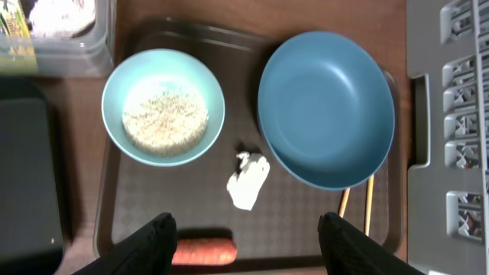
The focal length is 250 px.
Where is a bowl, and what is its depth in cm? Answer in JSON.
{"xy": [155, 68], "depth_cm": 27.1}
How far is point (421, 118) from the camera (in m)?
0.398
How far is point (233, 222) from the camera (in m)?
0.305
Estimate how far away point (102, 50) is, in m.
0.224
